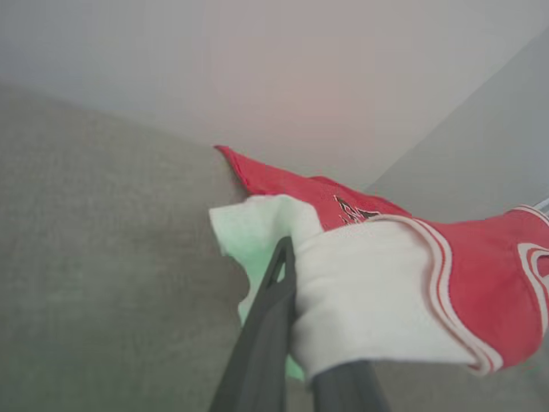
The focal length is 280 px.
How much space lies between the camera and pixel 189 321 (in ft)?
0.56

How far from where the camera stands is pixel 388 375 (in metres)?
0.22

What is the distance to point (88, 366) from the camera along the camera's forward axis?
135 millimetres

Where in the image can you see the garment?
(479, 274)

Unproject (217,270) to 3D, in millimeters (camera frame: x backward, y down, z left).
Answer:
(-202, 45, 39)

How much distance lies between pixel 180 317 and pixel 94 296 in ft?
0.15

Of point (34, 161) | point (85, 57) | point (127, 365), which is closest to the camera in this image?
point (127, 365)

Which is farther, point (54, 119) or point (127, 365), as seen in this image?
point (54, 119)

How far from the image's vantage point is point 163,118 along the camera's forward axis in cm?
42.7

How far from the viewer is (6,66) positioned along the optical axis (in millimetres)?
335

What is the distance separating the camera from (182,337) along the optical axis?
163 millimetres

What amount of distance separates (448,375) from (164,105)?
0.48 m

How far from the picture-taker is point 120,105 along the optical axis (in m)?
0.40

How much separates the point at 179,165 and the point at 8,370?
17.2cm

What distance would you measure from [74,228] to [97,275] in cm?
3.3

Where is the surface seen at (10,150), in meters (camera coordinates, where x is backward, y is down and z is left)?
(-0.184, -0.035, 0.165)

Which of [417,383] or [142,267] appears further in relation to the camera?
[417,383]

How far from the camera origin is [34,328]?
0.13m
